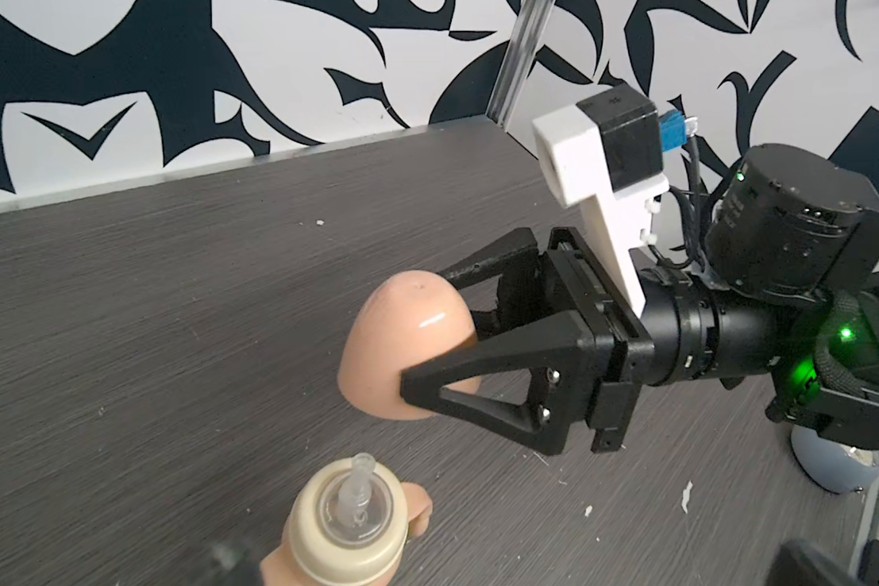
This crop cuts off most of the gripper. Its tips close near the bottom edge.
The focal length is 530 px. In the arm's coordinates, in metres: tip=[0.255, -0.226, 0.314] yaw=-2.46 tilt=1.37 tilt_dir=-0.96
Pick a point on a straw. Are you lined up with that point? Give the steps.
Straw: pixel (360, 472)
Where the gripper would land if lowered straight down: below the image
Offset right in the image ≈ -0.021 m
Offset up in the image ≈ 0.104 m
Image right, in the arm's axes = (cos(yaw), sin(yaw)) = (cos(-2.46), sin(-2.46)) = (-0.777, -0.630)
Image up, in the arm's axes = (-sin(yaw), cos(yaw)) = (0.630, -0.777)
Move = offset right × image right + offset up × image up = -0.021 × (-0.777, -0.630) + 0.104 × (0.630, -0.777) = (0.082, -0.068) m
Target = tip + move = (0.255, -0.226) + (0.082, -0.068) = (0.337, -0.294) m
Distance to move = √(0.082² + (-0.068)²) = 0.107 m
Lined up (within 0.02 m)? 0.107 ≥ 0.02, so no
